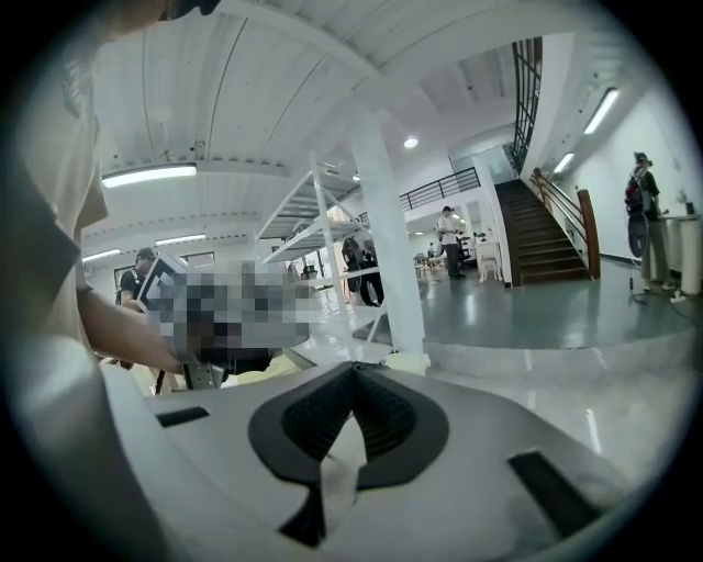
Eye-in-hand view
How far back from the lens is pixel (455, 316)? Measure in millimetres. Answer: About 1749 millimetres
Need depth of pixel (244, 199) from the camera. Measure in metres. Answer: About 2.962 metres
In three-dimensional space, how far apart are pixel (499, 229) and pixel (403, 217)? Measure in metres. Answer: About 2.219 metres
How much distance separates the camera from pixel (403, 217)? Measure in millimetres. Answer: About 1409 millimetres
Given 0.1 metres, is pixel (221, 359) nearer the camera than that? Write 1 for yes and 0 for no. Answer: 0
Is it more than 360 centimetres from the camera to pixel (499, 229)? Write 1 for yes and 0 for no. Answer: 0
